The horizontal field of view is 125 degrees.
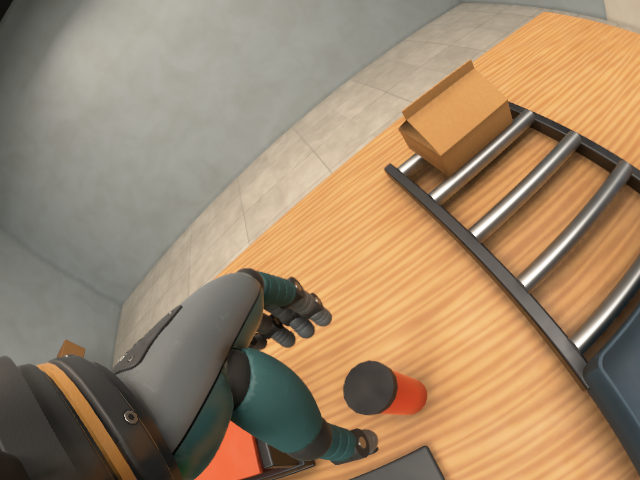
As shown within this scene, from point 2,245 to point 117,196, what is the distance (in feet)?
6.302

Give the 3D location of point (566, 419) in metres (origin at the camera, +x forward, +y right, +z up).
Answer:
(0.157, 0.214, -0.156)

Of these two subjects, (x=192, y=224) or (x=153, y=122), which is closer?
(x=153, y=122)

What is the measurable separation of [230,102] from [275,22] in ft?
2.985

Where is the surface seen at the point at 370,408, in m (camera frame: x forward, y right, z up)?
(0.192, 0.038, -0.125)

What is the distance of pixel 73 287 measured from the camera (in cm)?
296.0

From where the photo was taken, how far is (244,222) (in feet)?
7.880

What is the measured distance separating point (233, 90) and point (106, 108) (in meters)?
1.316

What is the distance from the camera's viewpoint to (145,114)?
7.712ft

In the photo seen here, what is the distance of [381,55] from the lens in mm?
2703

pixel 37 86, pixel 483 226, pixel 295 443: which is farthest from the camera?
pixel 37 86

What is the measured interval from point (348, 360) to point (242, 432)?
151 millimetres

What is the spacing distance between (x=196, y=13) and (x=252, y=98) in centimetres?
104.7

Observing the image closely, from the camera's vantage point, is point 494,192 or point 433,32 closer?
point 494,192

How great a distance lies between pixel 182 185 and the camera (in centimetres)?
293.4

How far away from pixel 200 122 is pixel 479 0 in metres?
3.367

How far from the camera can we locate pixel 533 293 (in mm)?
239

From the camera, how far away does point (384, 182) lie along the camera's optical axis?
1.504ft

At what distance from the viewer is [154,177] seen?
2.764m

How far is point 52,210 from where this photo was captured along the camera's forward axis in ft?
8.057

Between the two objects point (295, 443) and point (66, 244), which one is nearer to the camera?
point (295, 443)

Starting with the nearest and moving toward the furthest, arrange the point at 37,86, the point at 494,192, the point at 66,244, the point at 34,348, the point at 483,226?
the point at 483,226, the point at 494,192, the point at 37,86, the point at 34,348, the point at 66,244

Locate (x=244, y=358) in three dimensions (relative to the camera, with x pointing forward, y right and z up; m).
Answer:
(0.092, -0.026, -0.040)
